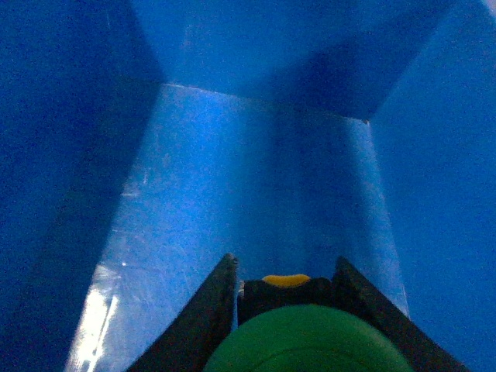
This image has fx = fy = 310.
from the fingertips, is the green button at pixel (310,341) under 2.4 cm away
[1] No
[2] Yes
1
